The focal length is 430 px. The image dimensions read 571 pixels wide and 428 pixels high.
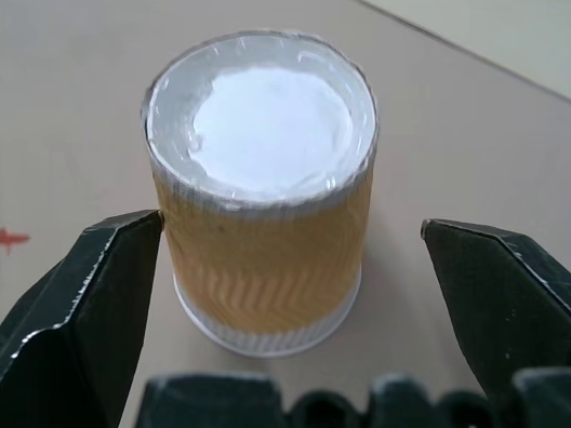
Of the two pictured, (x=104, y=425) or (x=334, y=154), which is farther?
(x=334, y=154)

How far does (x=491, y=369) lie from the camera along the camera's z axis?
7.9cm

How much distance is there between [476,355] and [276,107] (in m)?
0.07

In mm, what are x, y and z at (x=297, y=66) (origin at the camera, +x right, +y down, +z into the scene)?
(3, -42, 120)

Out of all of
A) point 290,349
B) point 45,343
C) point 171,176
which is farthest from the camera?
point 290,349

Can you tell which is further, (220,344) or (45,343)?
(220,344)

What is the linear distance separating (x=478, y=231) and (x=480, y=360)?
0.95 inches

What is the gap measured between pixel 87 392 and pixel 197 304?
0.235ft

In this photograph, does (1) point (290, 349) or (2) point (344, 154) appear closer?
(2) point (344, 154)

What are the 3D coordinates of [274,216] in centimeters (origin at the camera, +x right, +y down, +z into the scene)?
(-0.3, 0.1, 9.8)

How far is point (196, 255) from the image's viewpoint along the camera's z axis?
0.11 meters

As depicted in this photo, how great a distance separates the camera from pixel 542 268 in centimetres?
7.1

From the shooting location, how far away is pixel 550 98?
212mm

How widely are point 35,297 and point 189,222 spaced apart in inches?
1.90

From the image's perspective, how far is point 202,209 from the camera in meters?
0.10

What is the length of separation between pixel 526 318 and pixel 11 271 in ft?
0.53

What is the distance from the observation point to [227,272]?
11.3cm

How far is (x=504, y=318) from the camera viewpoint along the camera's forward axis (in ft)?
0.25

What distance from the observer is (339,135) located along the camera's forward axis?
108 mm

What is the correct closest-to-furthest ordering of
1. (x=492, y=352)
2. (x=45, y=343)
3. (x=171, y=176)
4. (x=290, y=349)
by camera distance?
(x=45, y=343) → (x=492, y=352) → (x=171, y=176) → (x=290, y=349)

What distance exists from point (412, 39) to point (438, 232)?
0.553 feet

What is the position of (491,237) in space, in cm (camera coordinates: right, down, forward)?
(3.8, 0.4, 8.0)

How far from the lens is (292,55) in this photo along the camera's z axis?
4.72 inches
